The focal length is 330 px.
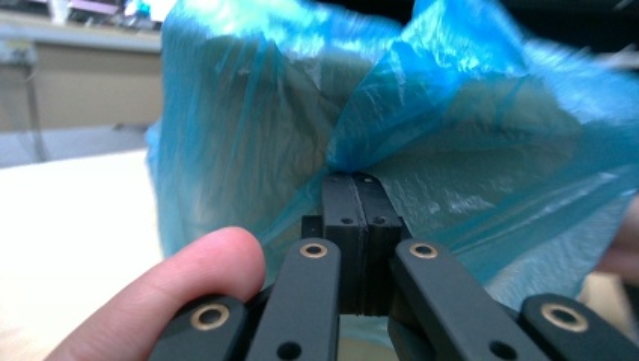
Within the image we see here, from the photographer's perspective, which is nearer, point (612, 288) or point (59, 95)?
point (612, 288)

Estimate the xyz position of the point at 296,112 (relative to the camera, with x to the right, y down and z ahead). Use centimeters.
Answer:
(-0.8, -2.5, 11.8)

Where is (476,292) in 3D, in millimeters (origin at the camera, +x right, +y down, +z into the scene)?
(29, 21, 60)

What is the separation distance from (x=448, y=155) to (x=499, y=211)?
0.086 feet

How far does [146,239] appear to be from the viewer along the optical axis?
310 millimetres

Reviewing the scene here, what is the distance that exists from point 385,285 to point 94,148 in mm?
2473

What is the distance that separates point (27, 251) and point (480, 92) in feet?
1.15

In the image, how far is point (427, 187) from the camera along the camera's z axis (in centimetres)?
11.7

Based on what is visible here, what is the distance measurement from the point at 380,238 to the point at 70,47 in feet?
5.39

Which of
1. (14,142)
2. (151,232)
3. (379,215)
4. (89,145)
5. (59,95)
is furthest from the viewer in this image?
(89,145)

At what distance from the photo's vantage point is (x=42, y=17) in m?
1.33

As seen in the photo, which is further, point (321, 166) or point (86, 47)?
point (86, 47)

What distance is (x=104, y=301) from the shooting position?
241mm

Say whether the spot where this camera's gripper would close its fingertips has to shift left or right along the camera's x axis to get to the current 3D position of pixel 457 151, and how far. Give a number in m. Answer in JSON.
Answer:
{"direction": "right", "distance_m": 0.036}

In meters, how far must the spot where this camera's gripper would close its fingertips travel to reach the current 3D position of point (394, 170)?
0.02

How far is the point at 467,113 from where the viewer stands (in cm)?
9.8

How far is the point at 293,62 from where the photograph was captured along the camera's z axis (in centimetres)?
10.7

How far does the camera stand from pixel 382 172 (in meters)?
0.12

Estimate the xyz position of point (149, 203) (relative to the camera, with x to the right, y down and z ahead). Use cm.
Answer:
(-19.1, 2.6, 36.8)

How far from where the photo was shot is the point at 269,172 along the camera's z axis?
0.14 m

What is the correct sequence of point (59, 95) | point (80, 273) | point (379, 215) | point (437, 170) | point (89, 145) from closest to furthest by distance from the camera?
point (379, 215)
point (437, 170)
point (80, 273)
point (59, 95)
point (89, 145)

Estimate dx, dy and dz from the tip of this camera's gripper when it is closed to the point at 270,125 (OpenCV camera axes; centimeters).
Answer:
(-2.8, -2.9, 1.2)

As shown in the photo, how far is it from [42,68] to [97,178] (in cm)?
121.9

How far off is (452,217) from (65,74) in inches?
64.76

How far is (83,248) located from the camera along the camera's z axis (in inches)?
11.26

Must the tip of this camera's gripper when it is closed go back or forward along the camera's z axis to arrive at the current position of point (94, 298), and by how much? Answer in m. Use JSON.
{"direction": "forward", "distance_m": 0.127}

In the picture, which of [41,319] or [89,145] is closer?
[41,319]
